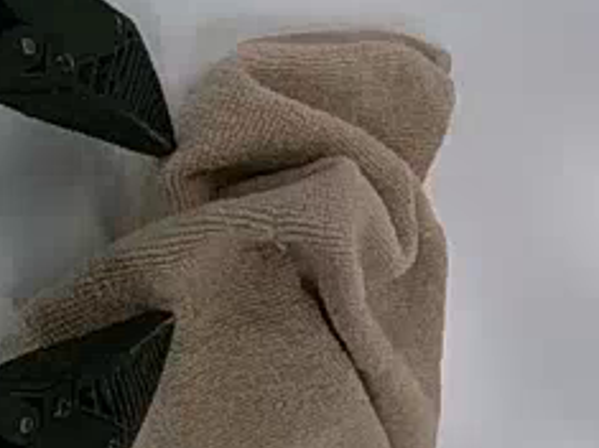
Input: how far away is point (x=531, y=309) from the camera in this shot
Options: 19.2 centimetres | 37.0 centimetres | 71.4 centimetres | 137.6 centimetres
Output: 37.0 centimetres
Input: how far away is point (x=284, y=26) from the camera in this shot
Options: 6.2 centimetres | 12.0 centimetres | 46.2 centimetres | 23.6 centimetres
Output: 23.6 centimetres
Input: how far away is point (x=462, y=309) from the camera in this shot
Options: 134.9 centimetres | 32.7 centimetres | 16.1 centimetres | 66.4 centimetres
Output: 32.7 centimetres
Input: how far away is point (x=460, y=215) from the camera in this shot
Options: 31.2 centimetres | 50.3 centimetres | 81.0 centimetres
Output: 31.2 centimetres
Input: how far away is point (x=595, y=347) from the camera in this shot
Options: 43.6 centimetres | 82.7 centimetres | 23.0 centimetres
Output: 43.6 centimetres
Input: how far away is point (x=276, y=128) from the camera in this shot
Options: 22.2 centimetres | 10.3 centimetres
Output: 22.2 centimetres
